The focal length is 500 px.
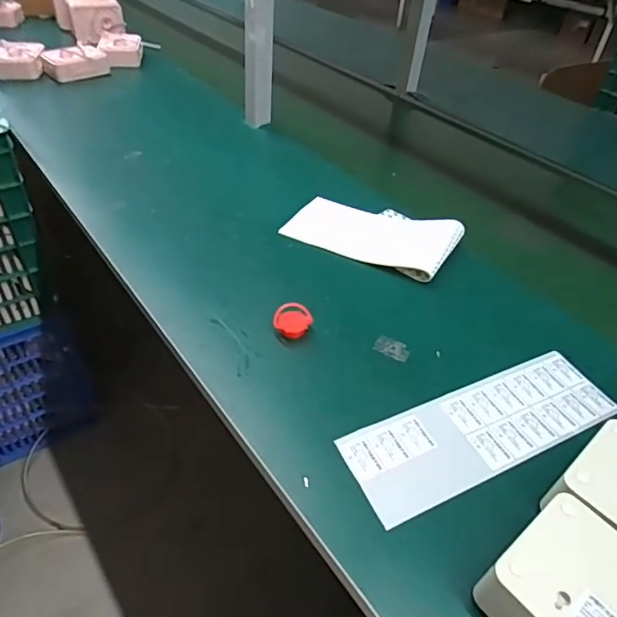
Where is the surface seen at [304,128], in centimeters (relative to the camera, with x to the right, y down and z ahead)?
(-1.0, -41.0, 113.8)

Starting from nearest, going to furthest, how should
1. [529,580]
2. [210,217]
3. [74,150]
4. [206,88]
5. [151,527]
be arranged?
[529,580] < [210,217] < [74,150] < [151,527] < [206,88]

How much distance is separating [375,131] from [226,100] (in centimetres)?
37.6

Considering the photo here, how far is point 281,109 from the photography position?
1.139 metres

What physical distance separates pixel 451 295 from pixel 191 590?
0.793 m

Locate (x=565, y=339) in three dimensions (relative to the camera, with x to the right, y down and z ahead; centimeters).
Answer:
(30.1, 3.6, 58.4)

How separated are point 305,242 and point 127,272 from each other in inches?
9.56

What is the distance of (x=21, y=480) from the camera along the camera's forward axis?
1.126 metres

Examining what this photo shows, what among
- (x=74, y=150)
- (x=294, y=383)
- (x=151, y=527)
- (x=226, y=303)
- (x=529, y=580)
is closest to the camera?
(x=529, y=580)

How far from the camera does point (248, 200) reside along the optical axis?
0.787 metres

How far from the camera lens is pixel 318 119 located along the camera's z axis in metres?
1.175

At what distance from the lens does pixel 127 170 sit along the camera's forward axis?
0.817m

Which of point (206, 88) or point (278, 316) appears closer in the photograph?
point (278, 316)

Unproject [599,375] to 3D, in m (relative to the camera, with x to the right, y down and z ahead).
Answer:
(0.319, 0.074, 0.549)

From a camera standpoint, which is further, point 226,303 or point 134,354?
point 134,354

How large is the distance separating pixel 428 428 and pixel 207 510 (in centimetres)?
71.4

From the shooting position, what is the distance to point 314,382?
53.2 cm

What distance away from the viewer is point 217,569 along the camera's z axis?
1.000 metres

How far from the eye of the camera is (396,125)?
1225mm

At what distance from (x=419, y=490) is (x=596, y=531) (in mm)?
139

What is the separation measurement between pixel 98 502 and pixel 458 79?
2078 mm

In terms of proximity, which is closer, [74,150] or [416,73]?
[74,150]

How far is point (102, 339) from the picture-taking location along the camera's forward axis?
1.116m
